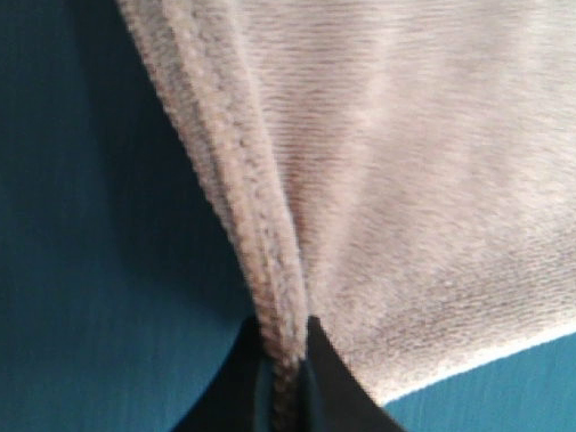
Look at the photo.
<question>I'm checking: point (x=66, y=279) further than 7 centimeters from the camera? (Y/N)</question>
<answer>Y</answer>
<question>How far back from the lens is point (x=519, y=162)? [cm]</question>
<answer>14.1 centimeters</answer>
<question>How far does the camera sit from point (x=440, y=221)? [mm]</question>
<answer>136 millimeters</answer>
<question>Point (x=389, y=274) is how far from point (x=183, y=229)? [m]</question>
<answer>0.050 meters</answer>
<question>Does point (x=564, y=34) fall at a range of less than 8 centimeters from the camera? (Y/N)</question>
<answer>N</answer>
